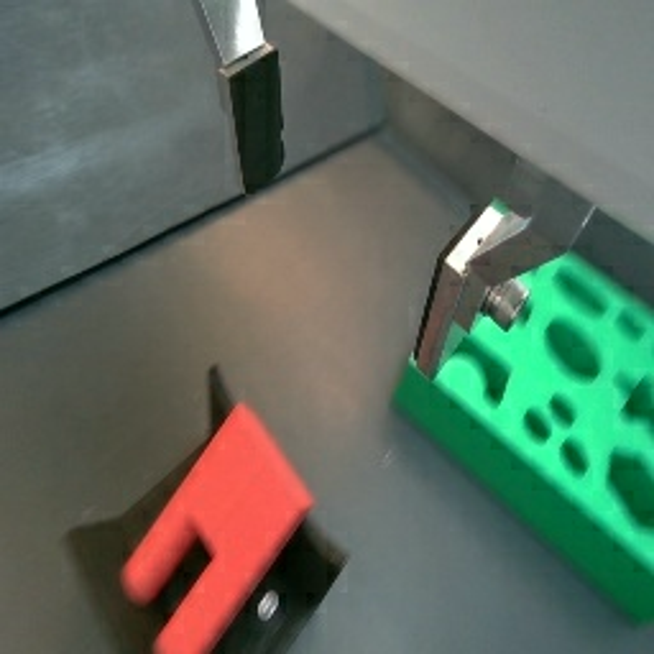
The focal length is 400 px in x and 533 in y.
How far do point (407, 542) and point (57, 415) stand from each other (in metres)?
0.271

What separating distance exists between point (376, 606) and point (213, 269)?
26.4cm

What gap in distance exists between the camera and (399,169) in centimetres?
54.7

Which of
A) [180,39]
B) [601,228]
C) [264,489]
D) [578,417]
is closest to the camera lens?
[264,489]

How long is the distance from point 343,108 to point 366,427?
13.84 inches

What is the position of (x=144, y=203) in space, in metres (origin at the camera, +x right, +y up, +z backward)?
(-0.168, 0.089, -0.381)

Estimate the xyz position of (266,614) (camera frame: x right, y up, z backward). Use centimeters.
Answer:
(-3.3, -13.5, -24.8)

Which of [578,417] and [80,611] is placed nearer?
[80,611]

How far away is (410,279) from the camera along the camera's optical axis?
1.452 feet

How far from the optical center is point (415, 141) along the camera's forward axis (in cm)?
56.4

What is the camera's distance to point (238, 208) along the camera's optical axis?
0.443 metres

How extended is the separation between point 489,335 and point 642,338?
0.177m

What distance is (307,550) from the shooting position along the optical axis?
23.4 cm

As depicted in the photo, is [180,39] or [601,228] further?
[601,228]

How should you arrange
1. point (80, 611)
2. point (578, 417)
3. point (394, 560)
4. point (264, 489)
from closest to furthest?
point (264, 489), point (80, 611), point (394, 560), point (578, 417)

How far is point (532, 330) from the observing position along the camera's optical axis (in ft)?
1.206

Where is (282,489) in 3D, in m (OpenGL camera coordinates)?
(-0.020, -0.065, -0.214)

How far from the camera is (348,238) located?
45.5cm

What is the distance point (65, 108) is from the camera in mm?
342

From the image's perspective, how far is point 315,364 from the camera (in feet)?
1.187

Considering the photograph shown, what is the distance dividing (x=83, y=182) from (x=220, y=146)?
14.0cm

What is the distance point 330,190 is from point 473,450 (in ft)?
0.939

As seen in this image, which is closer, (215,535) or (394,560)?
(215,535)
